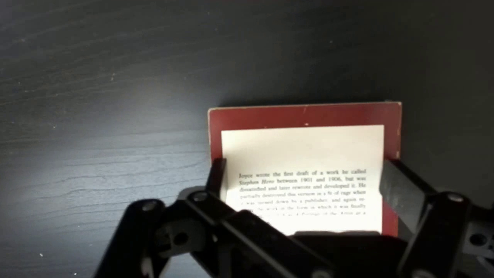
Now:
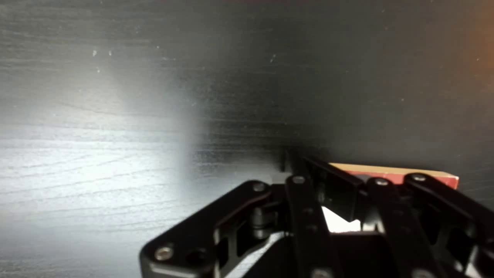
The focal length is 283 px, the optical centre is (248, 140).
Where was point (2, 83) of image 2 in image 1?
out of view
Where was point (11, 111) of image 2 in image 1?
out of view
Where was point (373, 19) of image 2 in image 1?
[197, 19]
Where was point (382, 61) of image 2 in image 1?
[216, 58]
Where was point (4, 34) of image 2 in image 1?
out of view
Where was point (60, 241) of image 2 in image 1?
out of view
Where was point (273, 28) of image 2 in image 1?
[105, 46]
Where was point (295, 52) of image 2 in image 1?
[130, 64]
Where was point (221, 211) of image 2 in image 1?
on the gripper
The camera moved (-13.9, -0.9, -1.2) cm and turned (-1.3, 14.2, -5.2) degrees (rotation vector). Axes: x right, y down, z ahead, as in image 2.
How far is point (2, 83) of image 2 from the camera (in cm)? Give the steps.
In image 1: out of view, so can't triangulate
Estimated depth ~ 14.8 cm
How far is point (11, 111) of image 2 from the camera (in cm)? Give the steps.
In image 1: out of view, so can't triangulate
Estimated depth ~ 15.1 cm
